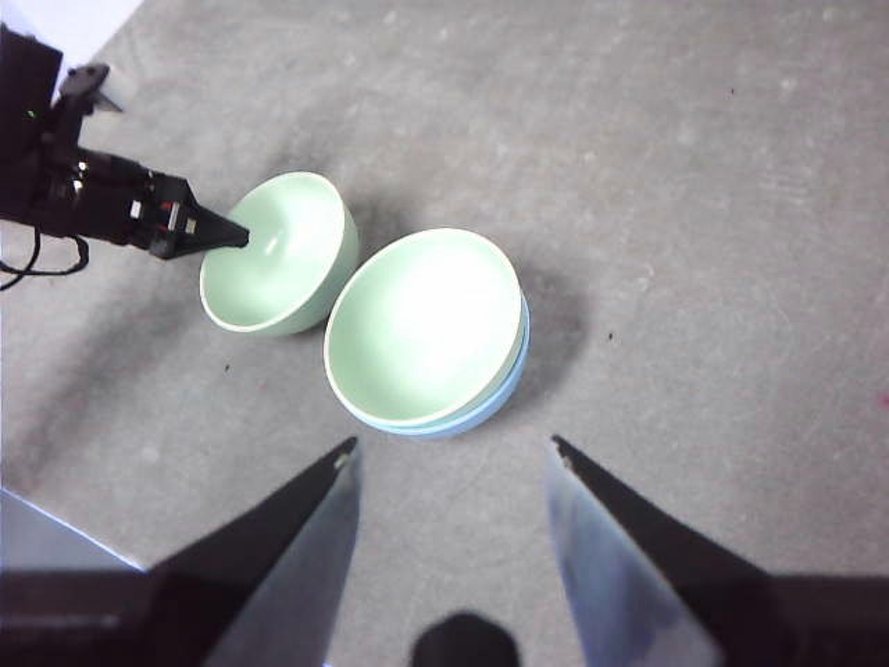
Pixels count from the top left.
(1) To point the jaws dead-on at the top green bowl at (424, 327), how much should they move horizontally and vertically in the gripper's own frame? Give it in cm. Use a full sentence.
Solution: The sideways and vertical offset from the gripper's axis to the top green bowl at (424, 327) is 2.2 centimeters to the left and 8.4 centimeters down.
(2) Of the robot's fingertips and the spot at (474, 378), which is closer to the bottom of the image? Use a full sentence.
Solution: The robot's fingertips are nearer the bottom of the image than the spot at (474, 378).
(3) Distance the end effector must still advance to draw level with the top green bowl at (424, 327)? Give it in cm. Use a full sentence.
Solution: Moving straight along its axis, the tool tip reaches the level of the top green bowl at (424, 327) after 30.6 centimeters.
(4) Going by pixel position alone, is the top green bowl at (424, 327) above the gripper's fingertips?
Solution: Yes.
